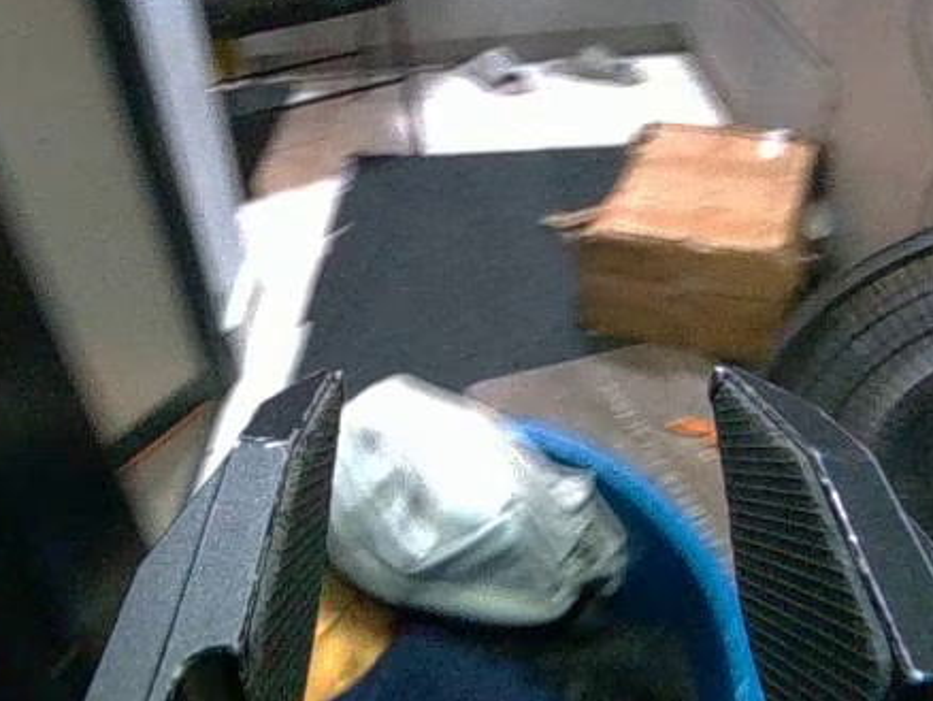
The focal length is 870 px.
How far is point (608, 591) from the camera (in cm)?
52.7
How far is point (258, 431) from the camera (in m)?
0.09
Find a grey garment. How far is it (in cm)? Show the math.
Location: (463, 510)
Endpoints: (457, 617), (500, 414)
Span in pixels = √((500 - 457)² + (617 - 414)²) = 208 px
Actual span ≈ 12.2 cm
Distance from the camera = focal length · actual span / span in pixels = 870 · 12.2 / 208 = 51.0 cm
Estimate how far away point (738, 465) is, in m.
0.10
